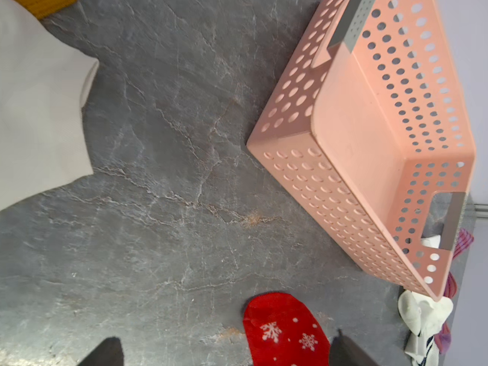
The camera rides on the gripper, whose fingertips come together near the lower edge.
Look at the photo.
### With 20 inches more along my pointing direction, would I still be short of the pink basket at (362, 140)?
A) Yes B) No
B) No

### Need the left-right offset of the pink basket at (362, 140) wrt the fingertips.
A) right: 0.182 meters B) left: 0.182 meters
A) right: 0.182 meters

